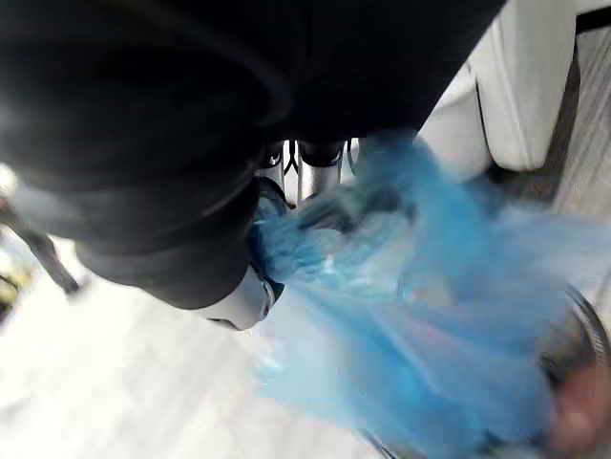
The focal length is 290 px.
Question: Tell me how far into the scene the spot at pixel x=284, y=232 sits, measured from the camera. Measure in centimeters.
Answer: About 10.6 cm

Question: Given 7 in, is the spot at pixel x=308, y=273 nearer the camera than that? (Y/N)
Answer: Y

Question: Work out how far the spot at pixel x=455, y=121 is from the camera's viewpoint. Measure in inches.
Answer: About 16.4 in

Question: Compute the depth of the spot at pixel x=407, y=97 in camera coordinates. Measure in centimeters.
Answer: About 6.4 cm

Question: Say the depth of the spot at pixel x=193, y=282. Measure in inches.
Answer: About 2.5 in

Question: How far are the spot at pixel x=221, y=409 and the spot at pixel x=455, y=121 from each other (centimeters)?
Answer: About 74.8 cm

